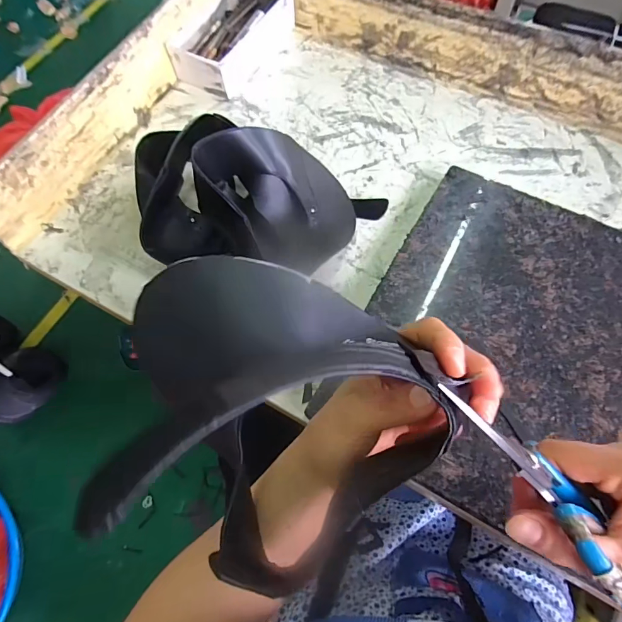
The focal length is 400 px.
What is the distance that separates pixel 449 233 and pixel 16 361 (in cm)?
130.2

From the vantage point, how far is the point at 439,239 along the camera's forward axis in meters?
0.46

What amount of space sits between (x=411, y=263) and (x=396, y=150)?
19.6 centimetres

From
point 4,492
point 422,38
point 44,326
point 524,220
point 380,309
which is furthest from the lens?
point 44,326

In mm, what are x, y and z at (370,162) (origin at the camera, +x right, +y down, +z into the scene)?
(81, -197, 551)

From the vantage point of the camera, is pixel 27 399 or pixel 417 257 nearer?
pixel 417 257

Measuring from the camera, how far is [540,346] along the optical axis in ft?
1.31

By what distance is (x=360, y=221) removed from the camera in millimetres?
506

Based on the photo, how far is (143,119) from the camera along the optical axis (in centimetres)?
61.4

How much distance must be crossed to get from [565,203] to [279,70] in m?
0.46

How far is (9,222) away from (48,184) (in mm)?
69

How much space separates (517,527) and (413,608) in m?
0.27

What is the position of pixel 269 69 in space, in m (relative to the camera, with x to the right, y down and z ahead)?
(-0.064, -0.375, 0.651)

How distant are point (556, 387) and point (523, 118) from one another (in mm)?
395

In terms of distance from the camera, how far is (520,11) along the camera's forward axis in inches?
76.52

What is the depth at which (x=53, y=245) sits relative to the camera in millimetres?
521

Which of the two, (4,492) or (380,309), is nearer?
(380,309)

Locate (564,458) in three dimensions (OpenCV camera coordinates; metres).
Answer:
(0.142, 0.083, 0.218)

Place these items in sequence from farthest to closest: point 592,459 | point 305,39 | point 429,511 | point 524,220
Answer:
1. point 305,39
2. point 429,511
3. point 524,220
4. point 592,459

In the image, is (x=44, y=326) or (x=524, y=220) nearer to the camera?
(x=524, y=220)

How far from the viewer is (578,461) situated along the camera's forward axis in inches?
8.41

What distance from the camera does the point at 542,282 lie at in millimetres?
433

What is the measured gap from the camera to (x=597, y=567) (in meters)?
0.18
